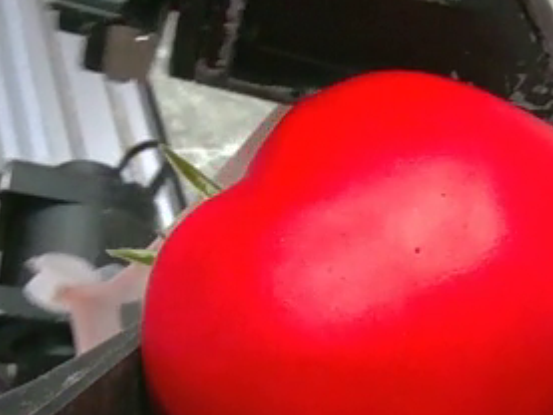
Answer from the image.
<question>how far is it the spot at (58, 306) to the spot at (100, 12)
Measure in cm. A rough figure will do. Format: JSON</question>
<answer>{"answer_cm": 23}</answer>
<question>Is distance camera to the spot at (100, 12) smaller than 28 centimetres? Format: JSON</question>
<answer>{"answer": true}</answer>
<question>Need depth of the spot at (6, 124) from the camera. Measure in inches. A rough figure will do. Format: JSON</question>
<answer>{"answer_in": 23}</answer>
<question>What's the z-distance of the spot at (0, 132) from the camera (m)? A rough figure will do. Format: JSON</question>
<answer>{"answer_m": 0.58}</answer>
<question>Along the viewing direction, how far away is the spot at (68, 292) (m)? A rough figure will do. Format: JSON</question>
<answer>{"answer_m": 0.35}</answer>
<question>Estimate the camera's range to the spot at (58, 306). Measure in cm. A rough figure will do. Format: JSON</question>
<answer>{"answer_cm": 35}</answer>
